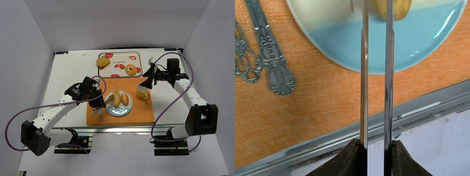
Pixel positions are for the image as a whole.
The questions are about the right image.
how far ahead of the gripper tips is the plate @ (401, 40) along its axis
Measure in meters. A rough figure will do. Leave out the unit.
0.16
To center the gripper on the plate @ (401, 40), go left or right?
right
